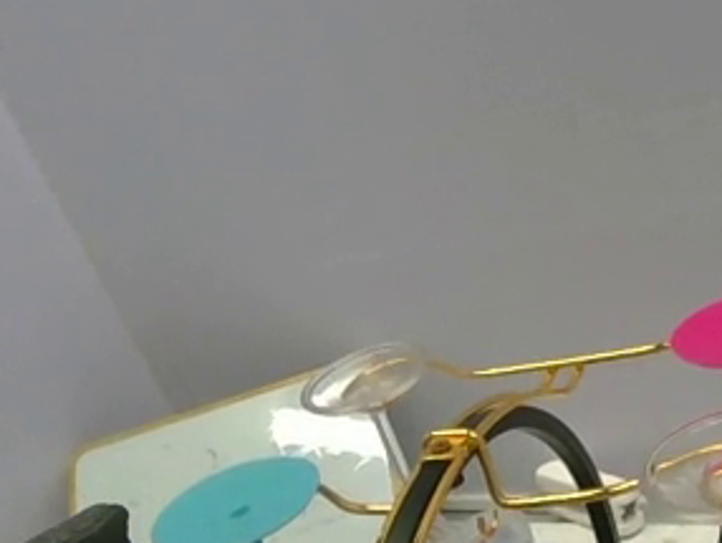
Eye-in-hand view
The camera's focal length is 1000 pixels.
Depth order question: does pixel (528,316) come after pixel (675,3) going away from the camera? Yes.
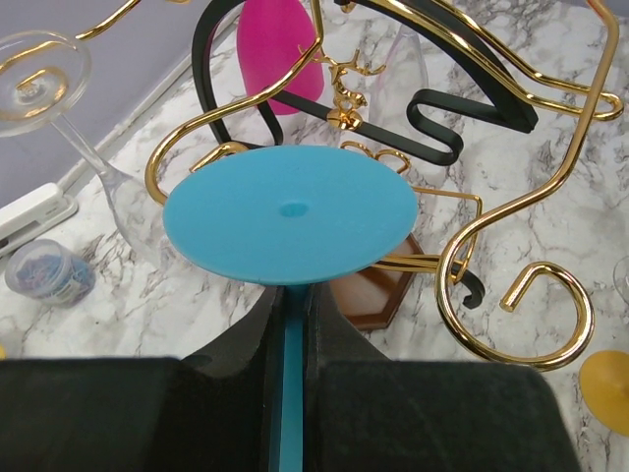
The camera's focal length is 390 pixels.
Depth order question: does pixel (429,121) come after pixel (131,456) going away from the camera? Yes.
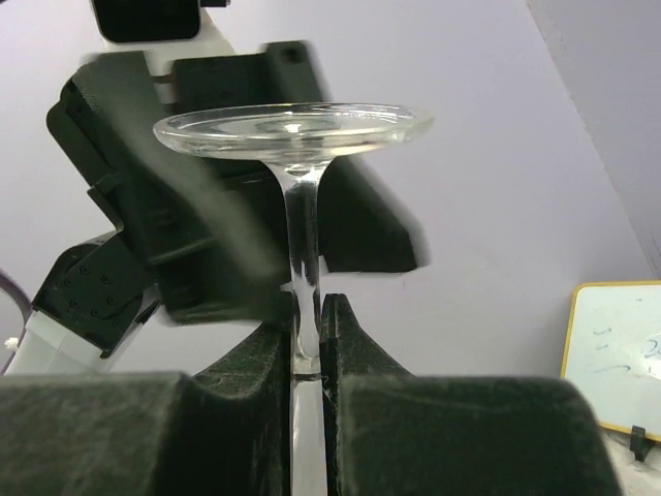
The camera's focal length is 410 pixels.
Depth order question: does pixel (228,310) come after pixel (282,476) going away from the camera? Yes.
